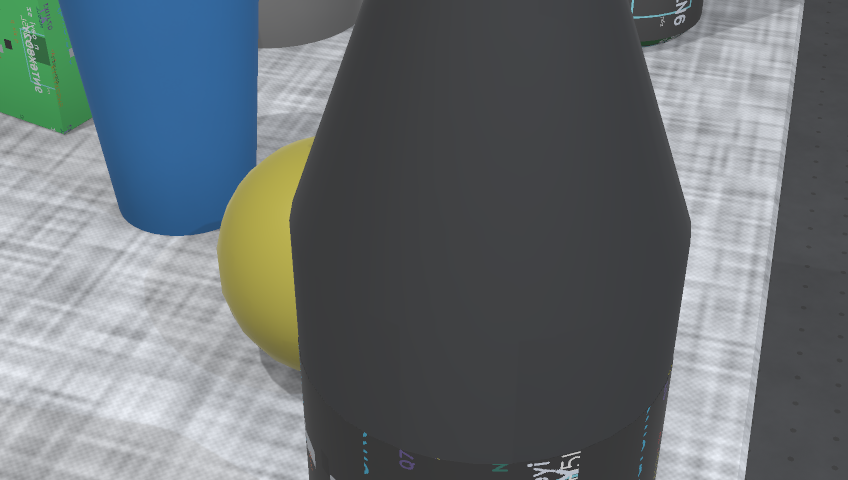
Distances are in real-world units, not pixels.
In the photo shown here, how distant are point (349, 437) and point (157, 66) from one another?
223mm

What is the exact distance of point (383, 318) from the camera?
0.163 meters

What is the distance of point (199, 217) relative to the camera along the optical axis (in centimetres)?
41.7

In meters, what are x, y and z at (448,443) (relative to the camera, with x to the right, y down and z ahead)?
(0.003, 0.029, 0.171)

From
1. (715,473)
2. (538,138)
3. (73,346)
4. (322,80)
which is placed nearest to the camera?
(538,138)

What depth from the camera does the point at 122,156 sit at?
1.324 ft

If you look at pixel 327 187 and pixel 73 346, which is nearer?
pixel 327 187

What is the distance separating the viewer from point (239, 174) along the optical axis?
41.8cm

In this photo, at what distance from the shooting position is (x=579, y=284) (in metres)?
0.160

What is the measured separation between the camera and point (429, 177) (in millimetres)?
156

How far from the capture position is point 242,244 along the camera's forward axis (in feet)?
1.079

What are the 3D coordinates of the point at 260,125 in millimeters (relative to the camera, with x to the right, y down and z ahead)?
(-65, -45, 483)

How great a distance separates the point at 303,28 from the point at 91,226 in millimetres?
156

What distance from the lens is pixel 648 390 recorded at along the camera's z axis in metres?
0.179

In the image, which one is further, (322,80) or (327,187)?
(322,80)

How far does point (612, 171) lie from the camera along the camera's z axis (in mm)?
159

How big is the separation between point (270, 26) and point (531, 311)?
0.396 m

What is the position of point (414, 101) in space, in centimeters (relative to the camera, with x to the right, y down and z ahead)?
(-0.1, -1.7, 15.4)

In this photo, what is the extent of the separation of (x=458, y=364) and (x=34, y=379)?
0.760 ft

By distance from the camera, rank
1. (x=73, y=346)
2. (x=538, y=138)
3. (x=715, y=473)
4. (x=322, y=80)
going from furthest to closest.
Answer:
(x=322, y=80)
(x=73, y=346)
(x=715, y=473)
(x=538, y=138)

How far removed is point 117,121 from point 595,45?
26.9 cm

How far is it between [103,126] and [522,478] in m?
0.265

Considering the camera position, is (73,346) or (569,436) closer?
(569,436)
